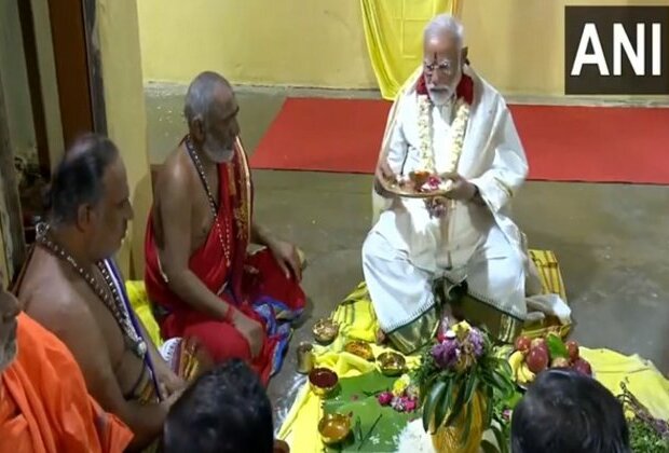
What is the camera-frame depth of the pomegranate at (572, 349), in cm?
340.0
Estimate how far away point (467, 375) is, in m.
2.691
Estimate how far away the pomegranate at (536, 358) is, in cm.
333.4
